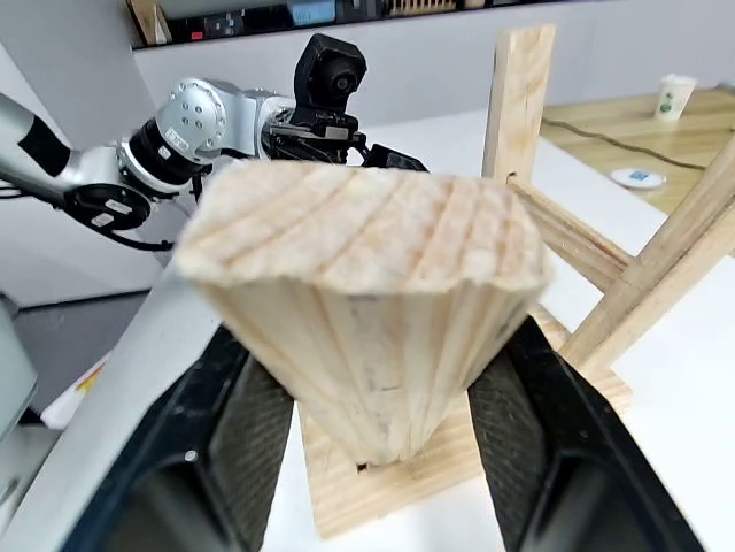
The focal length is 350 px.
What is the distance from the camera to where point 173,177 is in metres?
0.355

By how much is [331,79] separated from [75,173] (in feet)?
0.872

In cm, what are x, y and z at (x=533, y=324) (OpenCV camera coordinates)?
(3.2, 0.8, 7.1)

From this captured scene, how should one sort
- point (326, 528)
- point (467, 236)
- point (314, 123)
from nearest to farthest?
point (467, 236) < point (326, 528) < point (314, 123)

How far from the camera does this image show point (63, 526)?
24.5cm

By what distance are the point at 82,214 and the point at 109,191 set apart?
1.61 inches

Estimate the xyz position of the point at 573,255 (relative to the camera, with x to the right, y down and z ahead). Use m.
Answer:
(0.133, -0.021, 0.235)

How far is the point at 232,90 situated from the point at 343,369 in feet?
1.101

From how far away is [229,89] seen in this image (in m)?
0.312

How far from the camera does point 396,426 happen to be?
92 mm

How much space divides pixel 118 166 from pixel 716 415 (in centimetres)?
55.8

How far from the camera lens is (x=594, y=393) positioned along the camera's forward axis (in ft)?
0.200

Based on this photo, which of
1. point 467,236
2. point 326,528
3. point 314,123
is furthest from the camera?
point 314,123

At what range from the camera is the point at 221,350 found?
6.4cm

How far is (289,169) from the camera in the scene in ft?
0.197

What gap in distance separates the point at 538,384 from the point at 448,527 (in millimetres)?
207

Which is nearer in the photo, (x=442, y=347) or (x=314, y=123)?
(x=442, y=347)

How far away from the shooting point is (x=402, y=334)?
58 millimetres

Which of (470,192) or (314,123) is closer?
(470,192)

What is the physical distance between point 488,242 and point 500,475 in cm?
4.7

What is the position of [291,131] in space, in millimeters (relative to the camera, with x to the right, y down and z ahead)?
(-66, -123, 275)

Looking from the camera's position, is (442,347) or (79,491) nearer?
(442,347)

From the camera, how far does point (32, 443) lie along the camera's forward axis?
0.292 m
